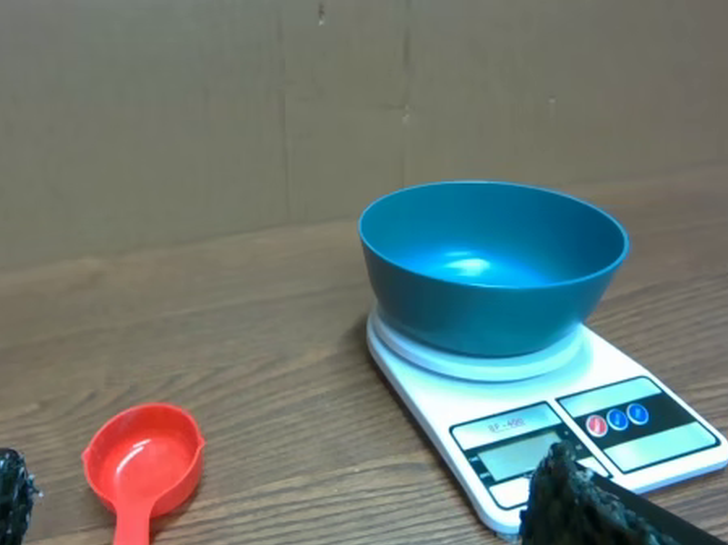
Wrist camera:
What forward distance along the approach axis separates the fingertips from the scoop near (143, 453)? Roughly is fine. 17 cm
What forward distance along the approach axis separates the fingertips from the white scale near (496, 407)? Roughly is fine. 18 cm
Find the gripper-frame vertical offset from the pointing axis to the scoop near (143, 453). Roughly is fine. 15 cm down
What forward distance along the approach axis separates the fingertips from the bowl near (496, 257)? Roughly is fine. 32 cm
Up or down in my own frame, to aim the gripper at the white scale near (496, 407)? Down
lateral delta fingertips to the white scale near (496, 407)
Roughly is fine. 12 cm right
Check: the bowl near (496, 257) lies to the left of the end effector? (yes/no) No
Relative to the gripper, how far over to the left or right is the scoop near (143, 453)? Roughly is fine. 9 cm left
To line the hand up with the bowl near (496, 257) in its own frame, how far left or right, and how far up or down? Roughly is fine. 17 cm right / 9 cm down
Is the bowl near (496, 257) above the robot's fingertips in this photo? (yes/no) Yes
